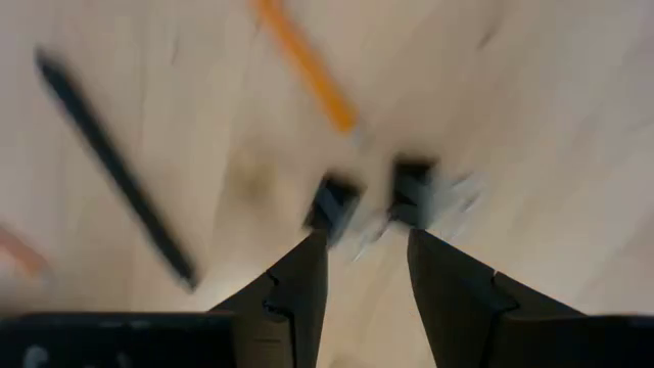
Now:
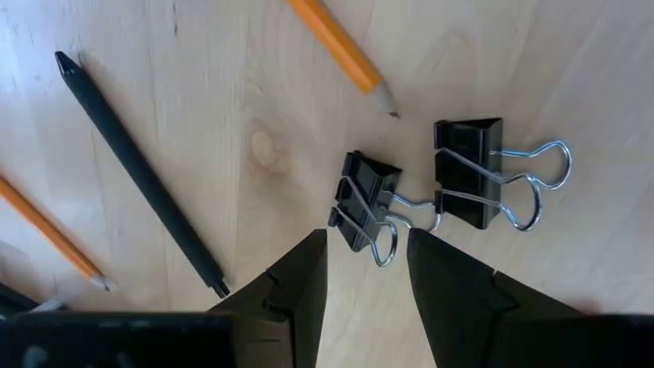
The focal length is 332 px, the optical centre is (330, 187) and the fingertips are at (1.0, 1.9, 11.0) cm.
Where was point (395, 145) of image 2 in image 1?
[361, 169]
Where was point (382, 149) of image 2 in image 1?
[350, 171]
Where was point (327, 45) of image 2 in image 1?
[316, 92]
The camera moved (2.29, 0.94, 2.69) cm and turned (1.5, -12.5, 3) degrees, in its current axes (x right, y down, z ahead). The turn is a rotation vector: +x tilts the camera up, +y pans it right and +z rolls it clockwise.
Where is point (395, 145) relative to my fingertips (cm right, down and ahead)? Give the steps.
In image 1: (361, 169)
Lens distortion: small
Without the rotation = (361, 169) rotated by (-1.5, 12.5, -3) degrees = (436, 173)
Shift in x = 436 − 395 = 41 px
Pixels from centre = 436 − 330 = 106 px
Depth = (focal length × move right − pixels from centre × move ahead) ÷ shift = (332 × 2.29 − 106 × 2.69) ÷ 41 = (760.28 − 285.14) ÷ 41 = 475.14 ÷ 41 = 11.6 cm
Right of the camera = (x − centre x) × depth ÷ focal length = (395 − 330) × 11.6 ÷ 332 = 2.3 cm
Down from the camera = (y − centre y) × depth ÷ focal length = (145 − 187) × 11.6 ÷ 332 = -1.5 cm
From the fingertips = (right, down, depth) − fingertips = (2.3, -1.5, 11.6) − (1.0, 1.9, 11.0) = (1.3, -3.4, 0.6) cm
Would the fingertips close on that exact spot? no
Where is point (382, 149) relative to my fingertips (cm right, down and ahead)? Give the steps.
In image 1: (350, 171)
Lens distortion: small
Without the rotation = (350, 171) rotated by (-1.5, 12.5, -3) degrees = (424, 176)
Shift in x = 424 − 382 = 42 px
Pixels from centre = 424 − 330 = 94 px
Depth = (focal length × move right − pixels from centre × move ahead) ÷ shift = (332 × 2.29 − 94 × 2.69) ÷ 42 = (760.28 − 252.86) ÷ 42 = 507.42 ÷ 42 = 12.1 cm
Right of the camera = (x − centre x) × depth ÷ focal length = (382 − 330) × 12.1 ÷ 332 = 1.9 cm
Down from the camera = (y − centre y) × depth ÷ focal length = (149 − 187) × 12.1 ÷ 332 = -1.4 cm
From the fingertips = (right, down, depth) − fingertips = (1.9, -1.4, 12.1) − (1.0, 1.9, 11.0) = (0.9, -3.3, 1.1) cm
Would the fingertips close on that exact spot? no
